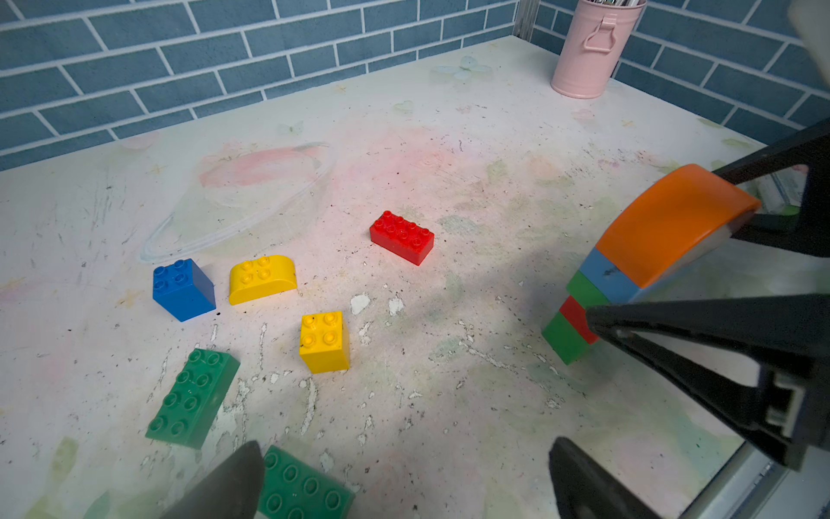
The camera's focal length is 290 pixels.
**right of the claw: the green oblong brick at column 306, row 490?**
nope

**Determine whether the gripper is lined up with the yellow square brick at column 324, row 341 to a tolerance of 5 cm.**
nope

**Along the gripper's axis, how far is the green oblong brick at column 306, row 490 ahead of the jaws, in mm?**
45 mm

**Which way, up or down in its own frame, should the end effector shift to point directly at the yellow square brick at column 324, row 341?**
down

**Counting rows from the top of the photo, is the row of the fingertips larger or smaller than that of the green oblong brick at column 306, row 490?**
smaller

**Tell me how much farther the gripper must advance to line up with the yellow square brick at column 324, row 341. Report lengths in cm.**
11.4 cm

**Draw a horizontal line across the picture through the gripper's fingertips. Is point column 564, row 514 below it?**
yep

